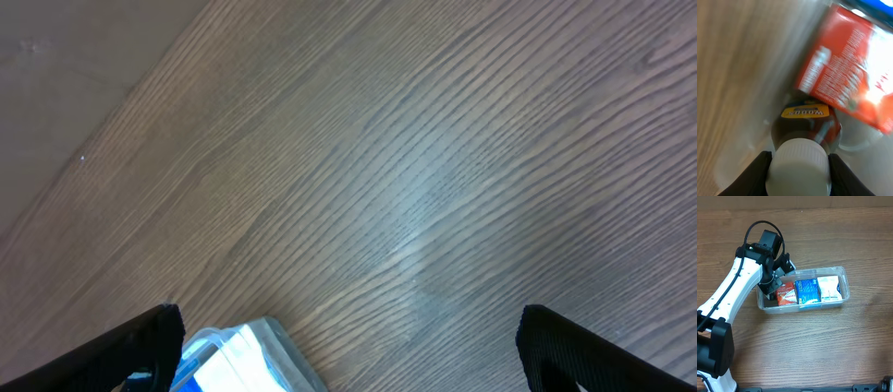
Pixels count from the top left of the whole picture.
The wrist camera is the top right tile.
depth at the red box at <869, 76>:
13.3cm.
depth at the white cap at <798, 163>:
7.4cm.
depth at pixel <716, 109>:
20.4cm.
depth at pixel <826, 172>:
7.5cm.
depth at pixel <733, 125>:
20.8cm.
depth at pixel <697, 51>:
18.5cm.
